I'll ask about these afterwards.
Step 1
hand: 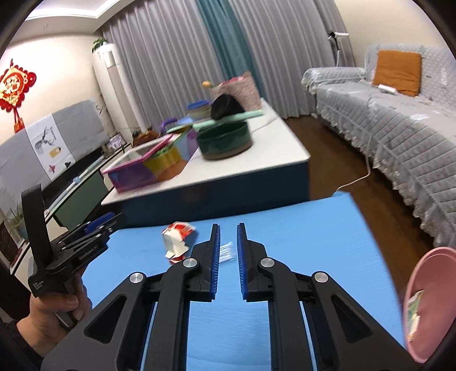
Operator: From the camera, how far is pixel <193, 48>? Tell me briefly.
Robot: 157cm, roughly.
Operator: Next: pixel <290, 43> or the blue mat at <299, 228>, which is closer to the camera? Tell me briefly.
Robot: Going with the blue mat at <299, 228>.
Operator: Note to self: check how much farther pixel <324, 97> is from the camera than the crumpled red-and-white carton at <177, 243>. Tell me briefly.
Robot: Something like 81cm.
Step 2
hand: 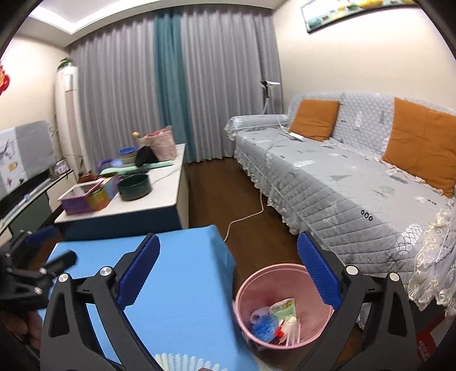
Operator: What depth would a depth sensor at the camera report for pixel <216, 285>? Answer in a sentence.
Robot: The depth is 37cm.
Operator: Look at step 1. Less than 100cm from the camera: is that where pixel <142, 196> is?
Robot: Yes
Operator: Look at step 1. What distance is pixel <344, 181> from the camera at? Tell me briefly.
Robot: Around 81cm.
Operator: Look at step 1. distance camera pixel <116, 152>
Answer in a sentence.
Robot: That's 147cm.
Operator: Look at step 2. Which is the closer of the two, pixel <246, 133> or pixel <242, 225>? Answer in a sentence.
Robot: Pixel <242, 225> sits closer.
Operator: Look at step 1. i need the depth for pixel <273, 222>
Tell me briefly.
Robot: Estimated at 34cm.
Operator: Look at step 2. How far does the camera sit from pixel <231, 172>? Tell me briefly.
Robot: Roughly 195cm from the viewpoint.
